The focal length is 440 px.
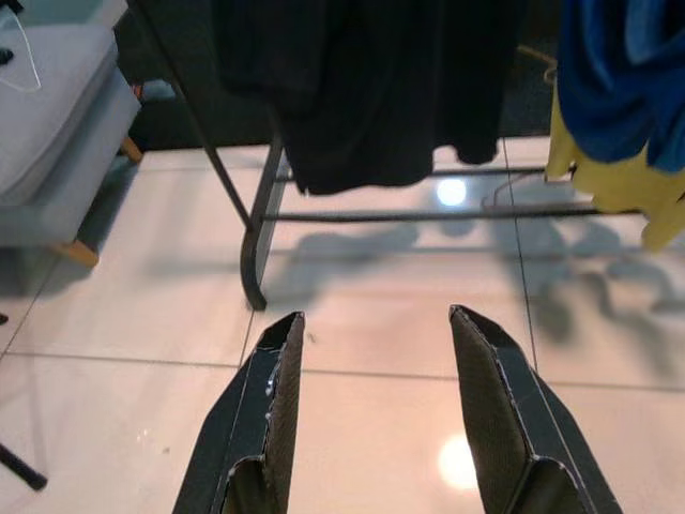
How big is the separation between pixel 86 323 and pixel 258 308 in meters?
0.394

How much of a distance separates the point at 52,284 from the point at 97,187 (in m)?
0.261

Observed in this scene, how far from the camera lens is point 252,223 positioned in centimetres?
81.2

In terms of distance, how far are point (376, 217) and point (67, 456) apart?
2.334 ft

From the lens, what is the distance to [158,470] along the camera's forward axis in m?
0.749

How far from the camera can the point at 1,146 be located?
76.9 centimetres

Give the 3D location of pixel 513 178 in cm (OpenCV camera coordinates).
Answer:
(36.0, -16.8, 95.7)

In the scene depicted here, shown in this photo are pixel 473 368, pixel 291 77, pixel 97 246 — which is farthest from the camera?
pixel 97 246

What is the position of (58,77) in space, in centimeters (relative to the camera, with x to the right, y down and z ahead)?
(-58.0, -35.5, 87.0)

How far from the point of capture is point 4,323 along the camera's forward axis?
38.30 inches

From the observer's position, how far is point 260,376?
0.082 m

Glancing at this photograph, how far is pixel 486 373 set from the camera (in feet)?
0.284

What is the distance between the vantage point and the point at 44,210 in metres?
0.825

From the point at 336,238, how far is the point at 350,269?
3.44 inches

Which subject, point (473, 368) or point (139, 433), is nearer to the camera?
point (473, 368)

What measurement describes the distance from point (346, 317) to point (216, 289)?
0.292 meters

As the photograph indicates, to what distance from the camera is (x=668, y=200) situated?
564 mm

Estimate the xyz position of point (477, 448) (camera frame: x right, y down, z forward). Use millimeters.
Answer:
(25, 37, 83)

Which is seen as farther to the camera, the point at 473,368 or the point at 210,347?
the point at 210,347

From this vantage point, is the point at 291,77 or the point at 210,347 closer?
the point at 291,77

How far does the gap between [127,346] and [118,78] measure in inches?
24.87

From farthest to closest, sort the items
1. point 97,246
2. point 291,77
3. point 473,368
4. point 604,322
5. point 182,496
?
point 97,246 → point 604,322 → point 291,77 → point 473,368 → point 182,496

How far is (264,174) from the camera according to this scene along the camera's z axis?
91.0 cm
